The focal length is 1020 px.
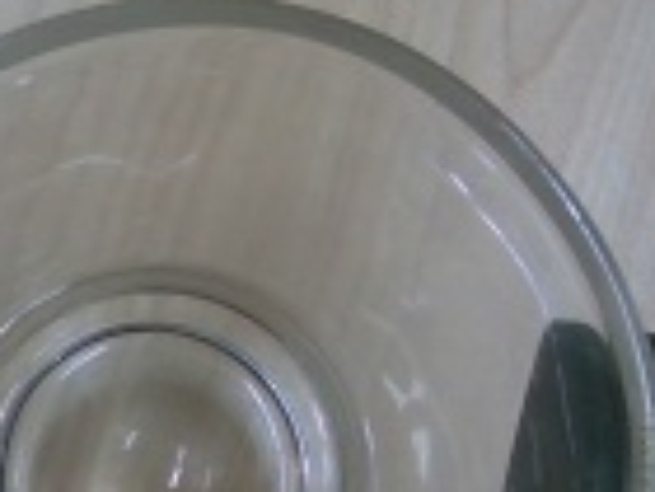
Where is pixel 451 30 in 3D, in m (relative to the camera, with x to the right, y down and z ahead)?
(0.021, -0.039, 0.200)

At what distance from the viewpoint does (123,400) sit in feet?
0.489

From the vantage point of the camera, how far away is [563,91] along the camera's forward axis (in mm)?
201

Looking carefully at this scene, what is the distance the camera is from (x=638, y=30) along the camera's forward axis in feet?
0.677

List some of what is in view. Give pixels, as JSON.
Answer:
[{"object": "clear drinking glass", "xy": [194, 461]}]

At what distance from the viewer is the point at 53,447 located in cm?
14.9

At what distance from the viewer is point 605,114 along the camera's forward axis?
201 millimetres

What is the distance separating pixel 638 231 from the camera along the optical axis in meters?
0.197

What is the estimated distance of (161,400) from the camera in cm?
14.9

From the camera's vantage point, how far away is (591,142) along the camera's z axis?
0.199 metres
